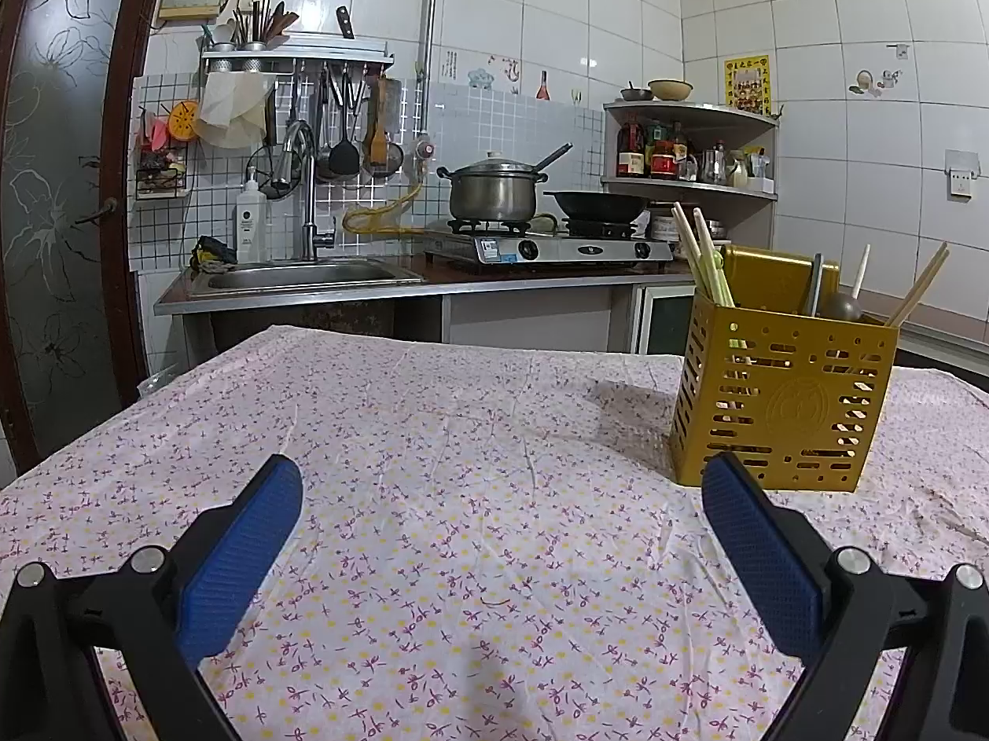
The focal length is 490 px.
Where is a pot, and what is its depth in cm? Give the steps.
Pixel: (492, 189)
Edges: (504, 158), (512, 224)
Size in pixels = sqrt((512 - 504)^2 + (224 - 158)^2) = 66 px
Real size: about 18.1 cm
Distance = focal length * real size / size in pixels = 490 * 18.1 / 66 = 134.4 cm
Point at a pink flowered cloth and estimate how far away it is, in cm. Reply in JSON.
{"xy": [497, 621], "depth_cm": 19.5}
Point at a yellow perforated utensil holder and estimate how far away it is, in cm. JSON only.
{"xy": [784, 391], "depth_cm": 29.0}
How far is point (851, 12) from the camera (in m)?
1.239
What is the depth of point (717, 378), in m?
0.299
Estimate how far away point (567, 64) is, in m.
1.747
